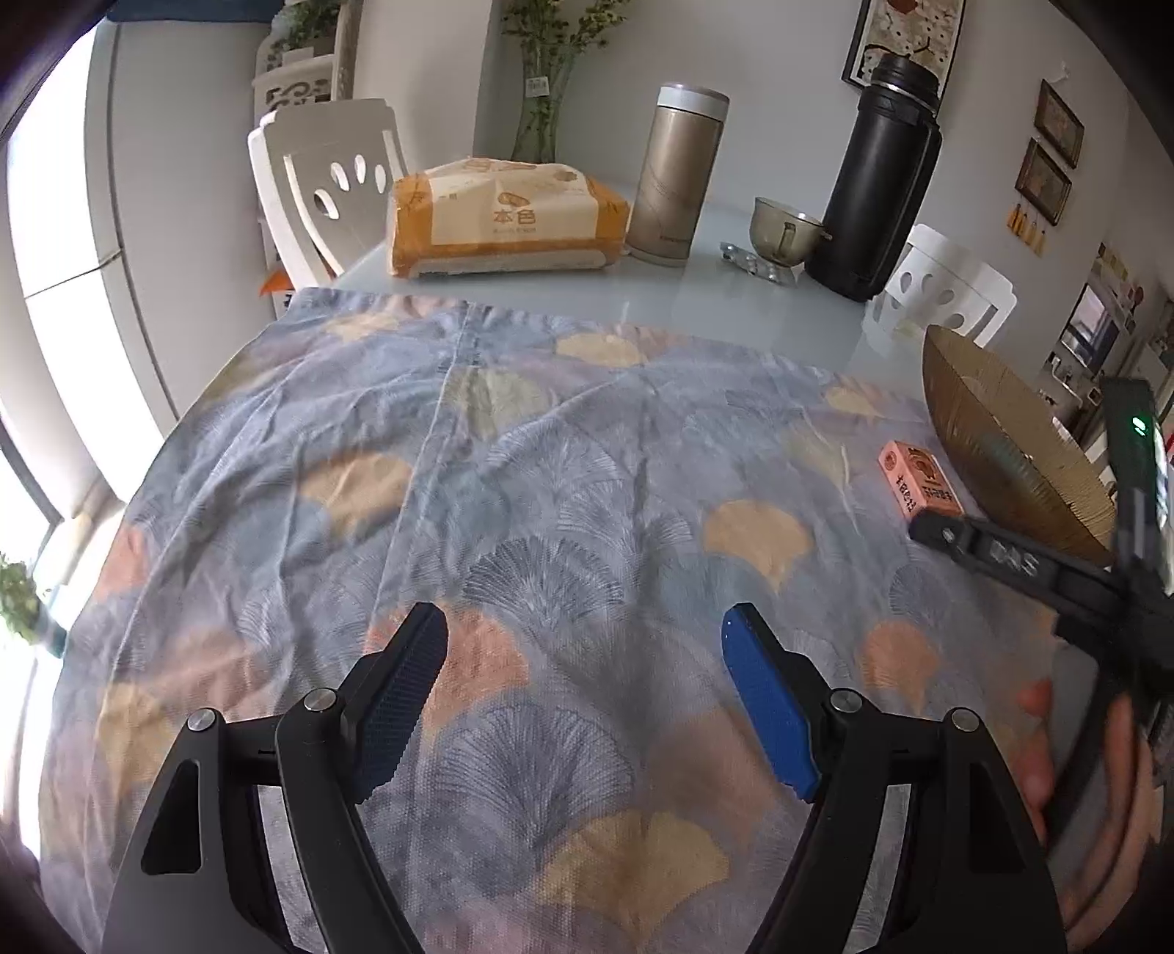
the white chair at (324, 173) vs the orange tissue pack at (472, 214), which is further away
The white chair is the more distant one.
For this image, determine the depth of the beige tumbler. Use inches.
Close to 12.4 inches.
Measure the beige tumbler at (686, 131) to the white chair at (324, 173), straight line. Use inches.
Somewhere around 17.1 inches.
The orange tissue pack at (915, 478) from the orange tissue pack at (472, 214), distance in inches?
It's about 14.0 inches.
